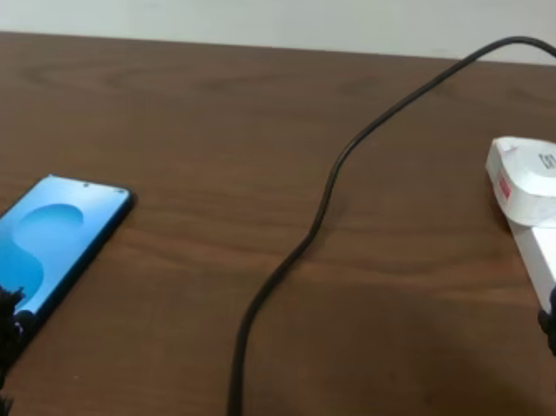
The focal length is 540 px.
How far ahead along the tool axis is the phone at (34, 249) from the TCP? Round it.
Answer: Close to 19 centimeters.
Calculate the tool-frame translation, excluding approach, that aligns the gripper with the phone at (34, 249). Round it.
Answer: Move 14 centimeters left and 13 centimeters down.
